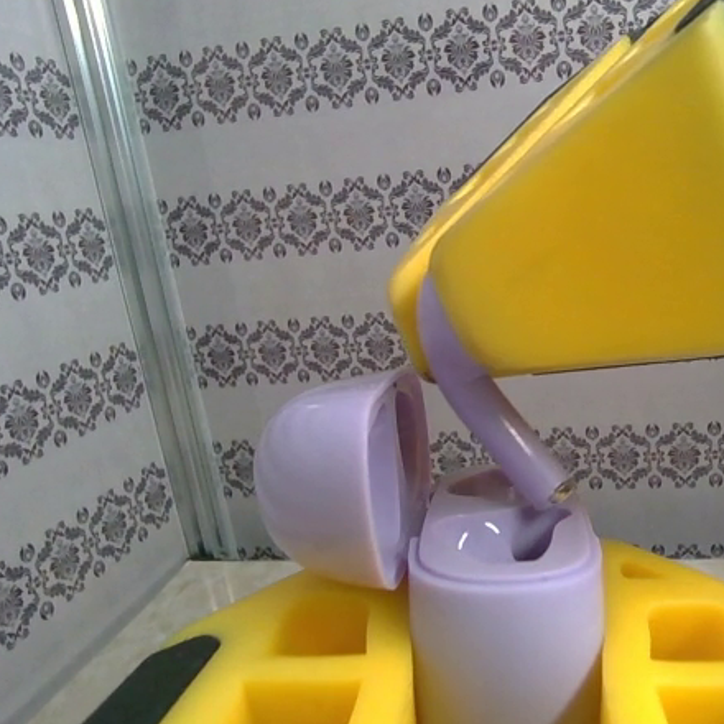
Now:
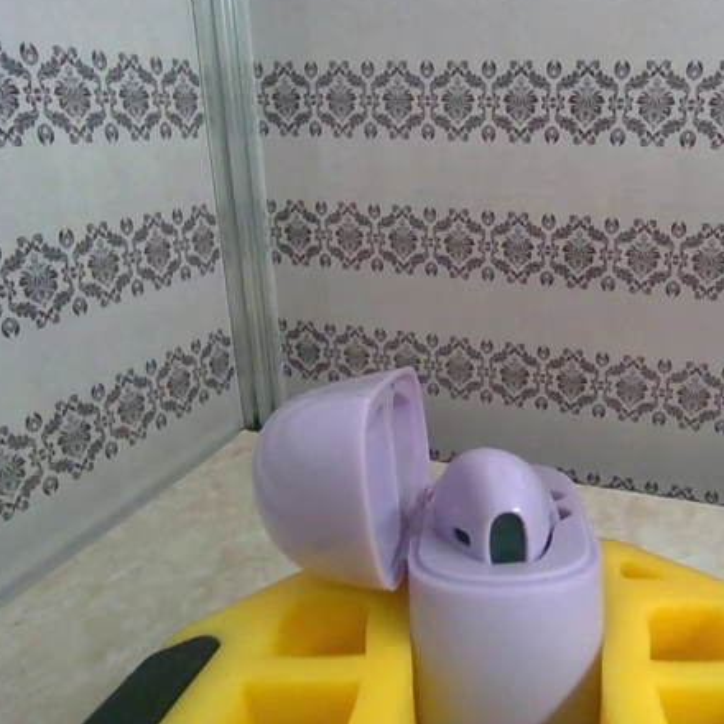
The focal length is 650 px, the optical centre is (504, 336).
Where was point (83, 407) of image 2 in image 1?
[12, 572]
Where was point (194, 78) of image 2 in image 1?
[99, 223]
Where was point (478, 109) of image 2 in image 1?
[379, 219]
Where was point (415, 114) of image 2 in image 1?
[320, 230]
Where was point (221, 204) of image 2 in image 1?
[140, 340]
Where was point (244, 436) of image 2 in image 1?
[190, 567]
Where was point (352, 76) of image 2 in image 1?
[255, 202]
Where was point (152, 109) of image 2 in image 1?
[58, 261]
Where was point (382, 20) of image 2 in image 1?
[277, 149]
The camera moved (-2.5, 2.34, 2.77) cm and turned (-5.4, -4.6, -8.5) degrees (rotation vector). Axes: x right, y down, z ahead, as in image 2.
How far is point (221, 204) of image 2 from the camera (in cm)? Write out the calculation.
Same point in image 1: (140, 340)
Lens distortion: small
Without the rotation = (140, 340) rotated by (5.4, 4.6, 8.5) degrees = (211, 231)
Shift in y = 231 - 204 = 27 px
Pixels from centre = 231 - 336 = -105 px
Depth = (focal length * move down - pixels from centre * move ahead) / shift = (650 * 2.34 - (-105) * 2.77) / 27 = (1521 - (-290.85)) / 27 = 1811.85 / 27 = 67.1 cm
